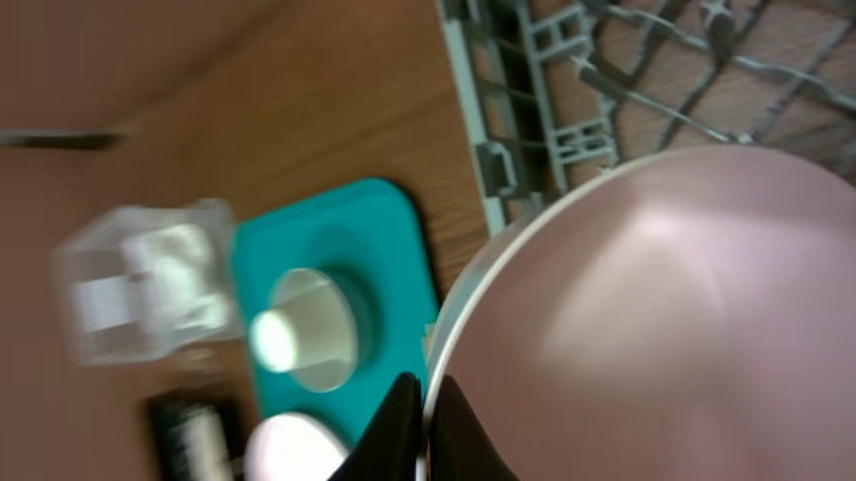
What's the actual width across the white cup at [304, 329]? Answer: 9.0 cm
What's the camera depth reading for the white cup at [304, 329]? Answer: 37.0 cm
